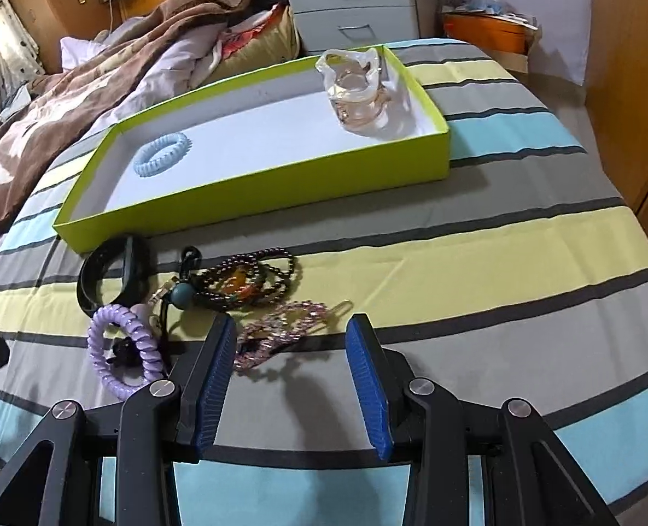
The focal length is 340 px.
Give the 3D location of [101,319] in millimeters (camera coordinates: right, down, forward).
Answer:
(-110, 31, 140)

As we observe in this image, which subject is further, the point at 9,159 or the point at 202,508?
the point at 9,159

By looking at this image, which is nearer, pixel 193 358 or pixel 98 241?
pixel 193 358

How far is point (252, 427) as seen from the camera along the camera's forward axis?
0.420 feet

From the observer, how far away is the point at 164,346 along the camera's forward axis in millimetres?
156

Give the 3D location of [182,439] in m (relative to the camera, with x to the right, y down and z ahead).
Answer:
(-0.030, 0.040, 0.063)

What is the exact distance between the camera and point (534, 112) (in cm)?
20.7

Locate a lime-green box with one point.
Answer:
(235, 195)

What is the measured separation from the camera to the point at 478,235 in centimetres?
16.0

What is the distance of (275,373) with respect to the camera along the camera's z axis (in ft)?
0.463

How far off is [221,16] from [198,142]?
0.825 metres

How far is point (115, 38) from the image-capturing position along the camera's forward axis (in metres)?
1.180

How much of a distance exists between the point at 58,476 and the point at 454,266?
0.165 metres

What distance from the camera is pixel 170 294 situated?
0.497 feet

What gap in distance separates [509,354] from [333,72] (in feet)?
0.706

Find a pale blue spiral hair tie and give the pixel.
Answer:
[143,163]

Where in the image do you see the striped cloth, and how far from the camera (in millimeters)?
(482, 255), 153 millimeters

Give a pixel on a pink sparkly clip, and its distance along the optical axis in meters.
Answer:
[291, 317], 0.153 meters

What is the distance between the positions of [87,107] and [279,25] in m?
0.622

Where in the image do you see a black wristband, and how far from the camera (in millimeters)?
[130, 261], 176 millimeters

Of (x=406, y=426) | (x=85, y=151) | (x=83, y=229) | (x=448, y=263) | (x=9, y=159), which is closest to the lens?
(x=406, y=426)

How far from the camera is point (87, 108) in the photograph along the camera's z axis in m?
0.654

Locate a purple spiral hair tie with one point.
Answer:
(96, 353)
